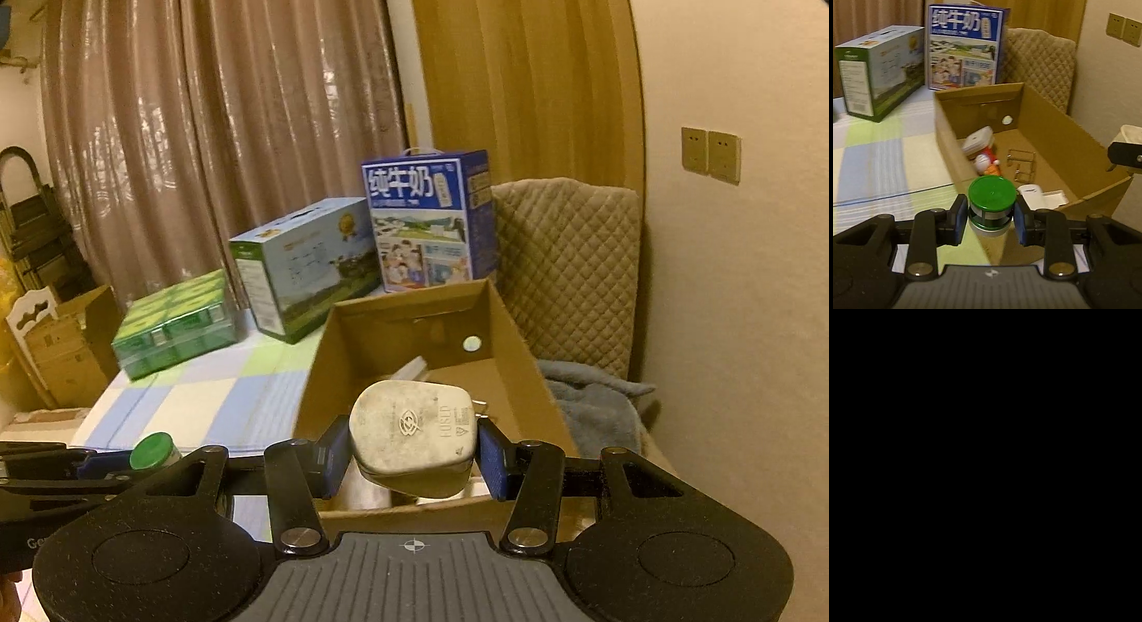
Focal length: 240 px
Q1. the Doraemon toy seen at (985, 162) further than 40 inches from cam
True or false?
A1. False

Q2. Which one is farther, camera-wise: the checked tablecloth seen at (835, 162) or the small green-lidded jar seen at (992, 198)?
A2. The checked tablecloth

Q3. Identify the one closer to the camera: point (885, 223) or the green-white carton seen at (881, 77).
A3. Point (885, 223)

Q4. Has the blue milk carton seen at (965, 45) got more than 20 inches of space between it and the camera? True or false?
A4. True

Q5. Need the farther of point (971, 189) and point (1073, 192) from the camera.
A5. Point (1073, 192)

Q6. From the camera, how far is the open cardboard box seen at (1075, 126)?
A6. 16.2 inches

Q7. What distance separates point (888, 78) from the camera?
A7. 22.9 inches

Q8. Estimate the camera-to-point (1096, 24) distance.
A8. 31.9 inches

